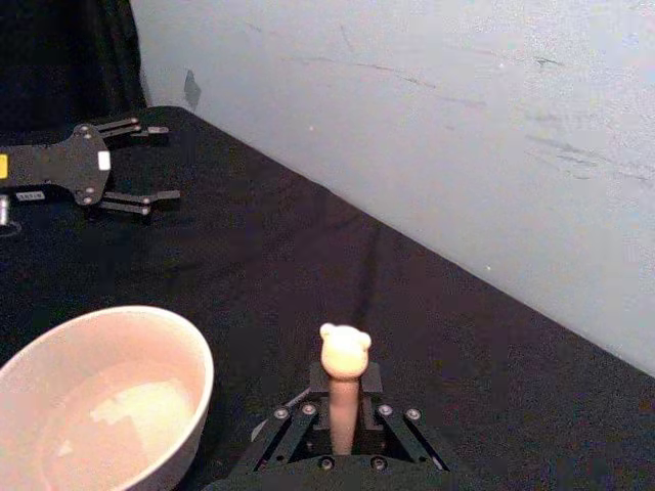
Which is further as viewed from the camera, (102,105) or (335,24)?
(102,105)

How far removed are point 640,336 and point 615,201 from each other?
124mm

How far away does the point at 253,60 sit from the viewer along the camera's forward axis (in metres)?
0.59

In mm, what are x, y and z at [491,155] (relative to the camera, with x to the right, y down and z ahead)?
(158, -85, 380)

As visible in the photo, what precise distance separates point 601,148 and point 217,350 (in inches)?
13.93

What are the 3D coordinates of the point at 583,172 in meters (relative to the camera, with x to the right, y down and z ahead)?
(0.212, -0.060, 0.327)

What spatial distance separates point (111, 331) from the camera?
291 mm

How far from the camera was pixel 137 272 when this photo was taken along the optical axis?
42.3 centimetres

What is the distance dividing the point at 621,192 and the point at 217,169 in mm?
498

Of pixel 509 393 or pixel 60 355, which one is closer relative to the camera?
pixel 60 355

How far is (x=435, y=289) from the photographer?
41.6cm

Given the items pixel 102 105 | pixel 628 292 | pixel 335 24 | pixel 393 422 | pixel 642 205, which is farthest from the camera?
pixel 102 105

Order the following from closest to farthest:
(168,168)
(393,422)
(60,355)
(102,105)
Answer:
(393,422)
(60,355)
(168,168)
(102,105)

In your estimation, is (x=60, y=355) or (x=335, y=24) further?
(x=335, y=24)

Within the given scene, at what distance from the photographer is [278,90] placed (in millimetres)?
570

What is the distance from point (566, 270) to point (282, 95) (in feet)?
1.38

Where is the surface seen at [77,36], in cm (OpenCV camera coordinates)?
(-49.3, -41.8, 79.6)

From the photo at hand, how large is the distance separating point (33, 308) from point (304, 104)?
1.278 feet

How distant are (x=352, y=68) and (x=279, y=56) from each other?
0.435 ft

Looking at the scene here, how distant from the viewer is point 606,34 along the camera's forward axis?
282 mm

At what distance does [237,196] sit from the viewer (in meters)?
0.55

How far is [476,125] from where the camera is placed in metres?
0.38

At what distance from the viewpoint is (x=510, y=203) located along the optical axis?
385mm
